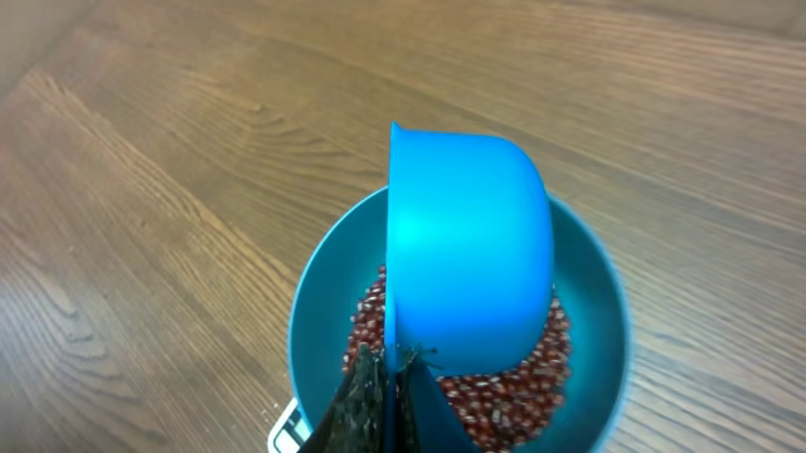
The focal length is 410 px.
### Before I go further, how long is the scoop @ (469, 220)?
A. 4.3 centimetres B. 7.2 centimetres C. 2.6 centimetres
B

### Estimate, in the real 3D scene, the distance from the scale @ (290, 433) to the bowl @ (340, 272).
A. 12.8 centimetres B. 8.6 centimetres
A

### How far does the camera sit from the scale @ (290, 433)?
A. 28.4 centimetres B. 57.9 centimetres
A

